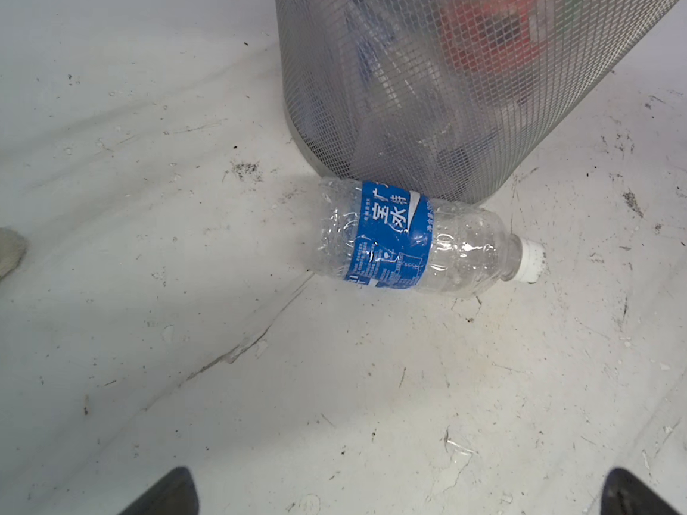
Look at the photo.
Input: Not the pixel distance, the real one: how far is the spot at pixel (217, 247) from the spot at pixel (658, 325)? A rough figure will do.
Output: Estimated: 36 cm.
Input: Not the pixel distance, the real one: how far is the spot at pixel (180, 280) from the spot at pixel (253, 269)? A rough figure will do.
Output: Estimated: 5 cm.
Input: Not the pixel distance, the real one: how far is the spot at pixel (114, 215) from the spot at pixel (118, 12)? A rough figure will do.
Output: Estimated: 18 cm.
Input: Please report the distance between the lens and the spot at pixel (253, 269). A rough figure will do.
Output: About 29 cm from the camera.
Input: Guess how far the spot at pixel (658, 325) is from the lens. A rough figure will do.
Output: 31 cm, roughly.
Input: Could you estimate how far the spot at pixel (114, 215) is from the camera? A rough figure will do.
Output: Somewhere near 29 cm.
